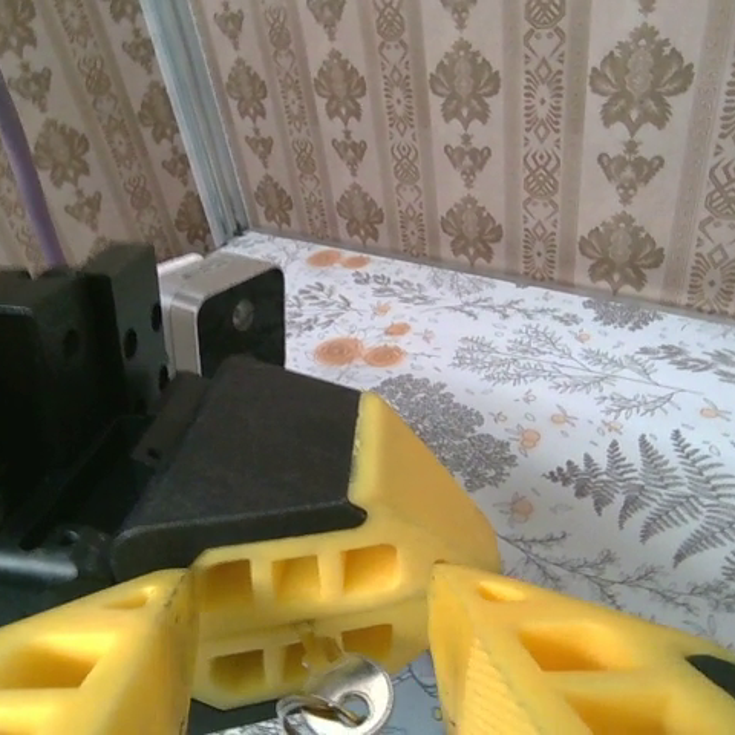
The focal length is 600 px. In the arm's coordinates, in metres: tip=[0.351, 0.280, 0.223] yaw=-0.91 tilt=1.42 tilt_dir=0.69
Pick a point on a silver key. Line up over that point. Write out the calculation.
Silver key: pixel (340, 708)
Where the gripper would land: (319, 611)
Gap right in the image ≈ -0.002 m
Gap up in the image ≈ -0.002 m
Image right, in the arm's axes = (cos(yaw), sin(yaw)) = (cos(-0.91), sin(-0.91)) = (0.614, -0.790)
Image up, in the arm's axes = (-sin(yaw), cos(yaw)) = (0.790, 0.614)
Move = gap right · image right + gap up · image up = -0.002 · (0.614, -0.790) + (-0.002) · (0.790, 0.614) = (-0.003, 0.000) m
New position = tip + move = (0.351, 0.280) + (-0.003, 0.000) = (0.348, 0.280) m
Length of the move = √((-0.003)² + 0.000²) = 0.003 m
Lined up already (within 0.02 m)? 0.003 < 0.02, so yes
